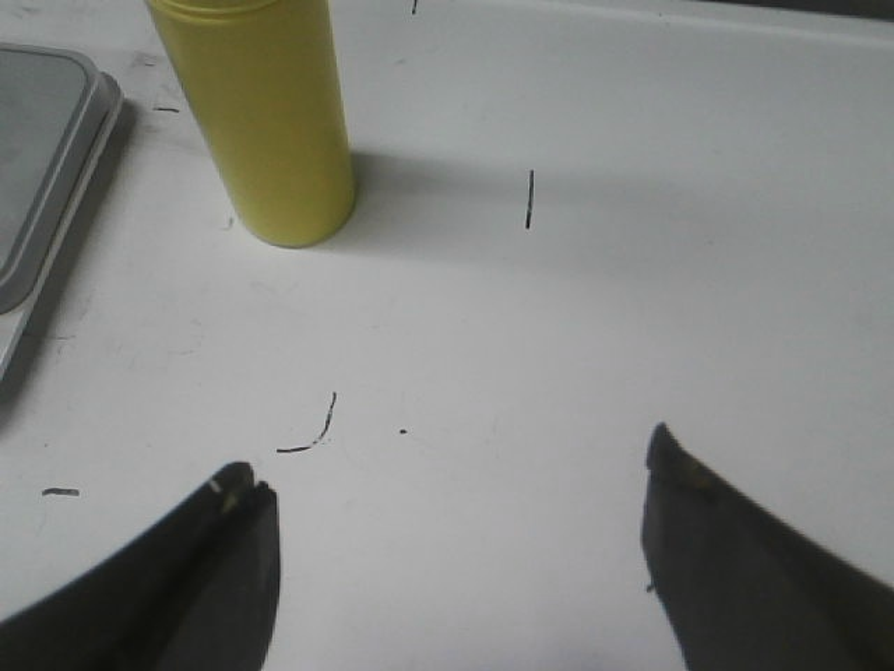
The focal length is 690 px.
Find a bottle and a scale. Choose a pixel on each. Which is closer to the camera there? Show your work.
Bottle: pixel (253, 62), depth: about 24.2 cm
Scale: pixel (60, 105), depth: about 34.0 cm
Comparison: 24.2 < 34.0
Answer: bottle
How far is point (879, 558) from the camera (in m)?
0.292
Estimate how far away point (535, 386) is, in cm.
32.3
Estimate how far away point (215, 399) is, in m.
0.316
